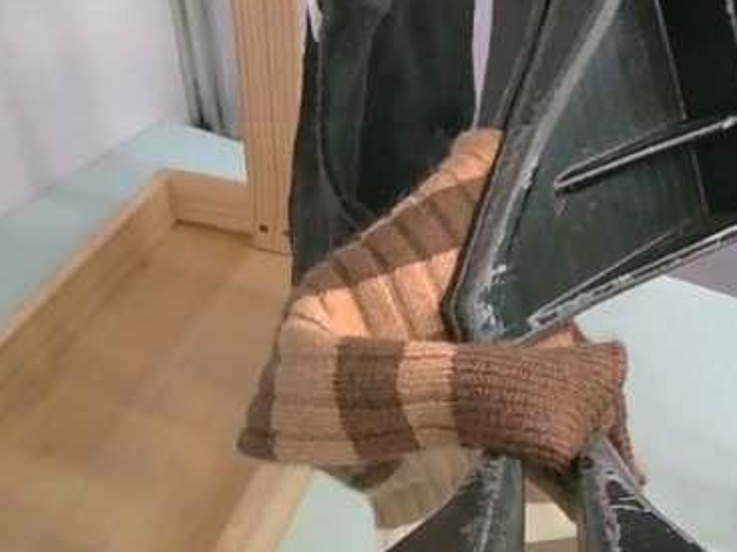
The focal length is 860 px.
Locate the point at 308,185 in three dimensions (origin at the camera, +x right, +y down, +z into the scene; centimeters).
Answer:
(-2.0, -3.2, 33.2)

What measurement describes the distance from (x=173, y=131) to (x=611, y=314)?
51.6 cm

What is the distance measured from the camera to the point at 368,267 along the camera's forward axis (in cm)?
15.3

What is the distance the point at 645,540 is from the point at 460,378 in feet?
0.16

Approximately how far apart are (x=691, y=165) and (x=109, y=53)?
824 millimetres

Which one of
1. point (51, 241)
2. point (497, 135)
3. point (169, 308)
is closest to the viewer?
point (497, 135)

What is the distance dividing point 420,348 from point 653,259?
0.198 feet

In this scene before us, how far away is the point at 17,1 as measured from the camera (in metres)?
0.82

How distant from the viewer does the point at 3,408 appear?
66.1cm

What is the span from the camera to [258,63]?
69.4cm

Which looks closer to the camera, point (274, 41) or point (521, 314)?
point (521, 314)

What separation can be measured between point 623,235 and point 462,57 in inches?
10.17

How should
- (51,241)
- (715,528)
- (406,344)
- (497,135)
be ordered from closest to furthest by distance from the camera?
(406,344) → (497,135) → (715,528) → (51,241)

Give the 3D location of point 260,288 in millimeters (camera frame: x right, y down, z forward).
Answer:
(-87, 12, 770)

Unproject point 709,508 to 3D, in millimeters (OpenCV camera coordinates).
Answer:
(240, 165, 568)

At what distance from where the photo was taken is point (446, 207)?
6.22 inches

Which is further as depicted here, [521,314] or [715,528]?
[715,528]

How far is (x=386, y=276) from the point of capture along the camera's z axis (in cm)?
15.3

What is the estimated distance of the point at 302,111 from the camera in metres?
0.32

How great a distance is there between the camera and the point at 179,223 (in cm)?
84.3

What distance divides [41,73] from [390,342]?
2.613 ft

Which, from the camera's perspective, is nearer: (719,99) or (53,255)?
(719,99)

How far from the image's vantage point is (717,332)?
0.72 meters
